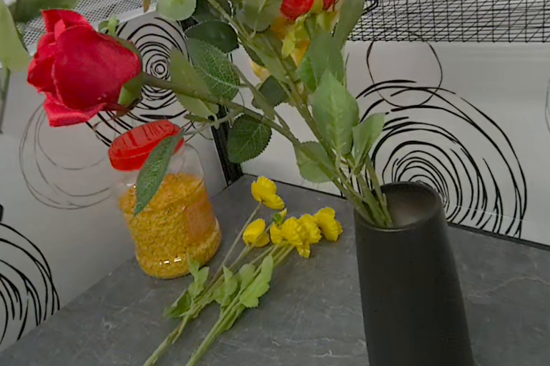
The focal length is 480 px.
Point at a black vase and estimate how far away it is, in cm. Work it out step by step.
Location: (410, 282)
Edges: (363, 317), (463, 305)
Size in pixels = sqrt((463 - 363)^2 + (317 - 305)^2) = 101 px
True size ≈ 8.4 cm
Depth = focal length * true size / size in pixels = 480 * 8.4 / 101 = 39.9 cm
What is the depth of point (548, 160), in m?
0.619
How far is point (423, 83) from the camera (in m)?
0.699
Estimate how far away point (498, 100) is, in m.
0.634
